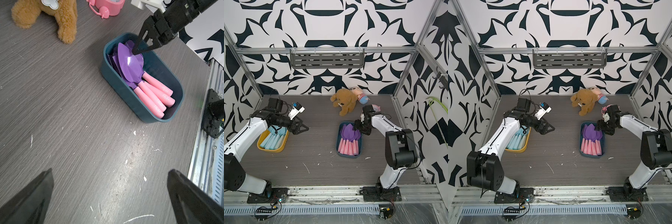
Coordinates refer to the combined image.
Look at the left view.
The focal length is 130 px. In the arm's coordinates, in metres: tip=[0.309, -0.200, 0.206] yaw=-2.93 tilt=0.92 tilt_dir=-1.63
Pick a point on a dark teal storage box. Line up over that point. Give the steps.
Dark teal storage box: pixel (119, 83)
Where the gripper would land: (78, 169)
Gap right in the picture: about 0.083 m
Gap up in the picture: about 0.186 m
Picture right, in the arm's axes = (cos(yaw), sin(yaw)) = (cos(-2.93), sin(-2.93)) = (-0.978, -0.210)
Picture up, in the arm's axes = (-sin(yaw), cos(yaw)) = (0.210, -0.978)
Move = gap right * picture right + gap up * picture up = 0.083 * (-0.978, -0.210) + 0.186 * (0.210, -0.978) = (-0.042, -0.199) m
New position = tip + move = (0.309, -0.200) + (-0.042, -0.199) = (0.267, -0.399) m
Distance to move = sqrt((-0.042)^2 + (-0.199)^2) = 0.203 m
Lined up already (within 0.02 m)? 0.203 >= 0.02, so no
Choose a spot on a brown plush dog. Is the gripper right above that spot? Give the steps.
Brown plush dog: pixel (67, 22)
Where the gripper would land: (78, 169)
Gap right in the picture: about -0.061 m
Gap up in the picture: about 0.325 m
Picture right, in the arm's axes = (cos(yaw), sin(yaw)) = (cos(-2.93), sin(-2.93)) = (-0.978, -0.210)
Picture up, in the arm's axes = (-sin(yaw), cos(yaw)) = (0.210, -0.978)
Move = gap right * picture right + gap up * picture up = -0.061 * (-0.978, -0.210) + 0.325 * (0.210, -0.978) = (0.128, -0.305) m
New position = tip + move = (0.309, -0.200) + (0.128, -0.305) = (0.437, -0.505) m
Distance to move = sqrt(0.128^2 + (-0.305)^2) = 0.331 m
Lined up (within 0.02 m)? 0.331 >= 0.02, so no
